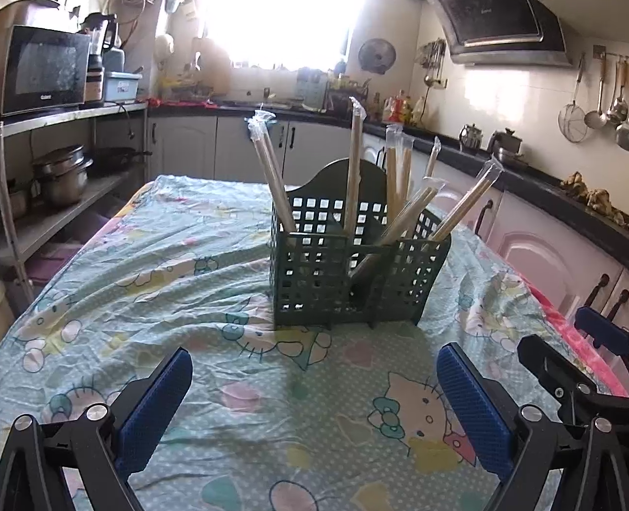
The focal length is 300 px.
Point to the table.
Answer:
[599,367]

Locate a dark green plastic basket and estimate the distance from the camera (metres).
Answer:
(345, 275), 0.284 metres

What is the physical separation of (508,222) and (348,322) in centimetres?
57.8

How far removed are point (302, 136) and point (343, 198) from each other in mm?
1493

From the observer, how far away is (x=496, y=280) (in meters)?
0.450

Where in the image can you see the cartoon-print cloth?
(193, 270)

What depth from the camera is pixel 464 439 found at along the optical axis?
0.196 meters

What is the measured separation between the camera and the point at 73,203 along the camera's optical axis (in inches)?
33.60

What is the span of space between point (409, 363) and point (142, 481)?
25.5cm

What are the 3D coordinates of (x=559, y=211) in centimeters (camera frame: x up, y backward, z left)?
(9.8, -46.8, -50.8)

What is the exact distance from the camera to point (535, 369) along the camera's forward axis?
0.117 metres

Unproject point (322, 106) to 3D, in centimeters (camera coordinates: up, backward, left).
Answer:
(111.4, -205.9, -6.3)

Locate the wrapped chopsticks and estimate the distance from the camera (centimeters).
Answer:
(354, 168), 23.7 centimeters

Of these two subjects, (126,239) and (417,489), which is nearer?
(417,489)

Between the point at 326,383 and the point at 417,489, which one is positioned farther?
the point at 326,383

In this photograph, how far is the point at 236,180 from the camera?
5.666ft

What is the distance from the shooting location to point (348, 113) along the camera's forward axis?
76.77 inches

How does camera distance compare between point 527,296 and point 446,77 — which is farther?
point 446,77

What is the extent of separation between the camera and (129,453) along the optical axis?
0.054 metres

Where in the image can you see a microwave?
(44, 70)

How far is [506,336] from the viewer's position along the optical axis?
12.99 inches

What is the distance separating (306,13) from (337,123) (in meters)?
1.129
